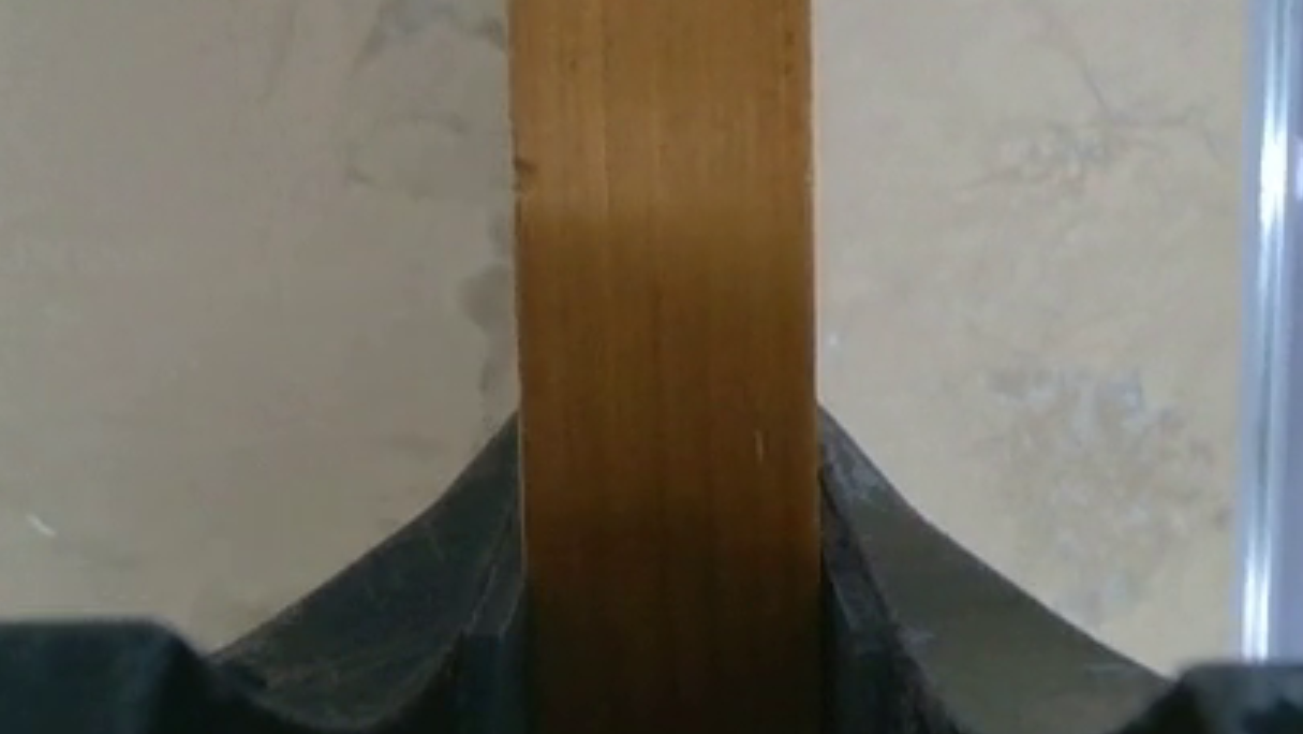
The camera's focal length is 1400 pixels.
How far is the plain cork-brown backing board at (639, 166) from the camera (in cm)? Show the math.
True size: about 2.0 cm
Opposite edges: (517, 169), (810, 164)
Size in pixels = sqrt((810 - 517)^2 + (169 - 164)^2) = 293 px
Depth = focal length * true size / size in pixels = 1400 * 2.0 / 293 = 9.6 cm
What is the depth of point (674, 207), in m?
0.098
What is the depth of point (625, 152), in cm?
9.8
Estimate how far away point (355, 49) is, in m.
0.375
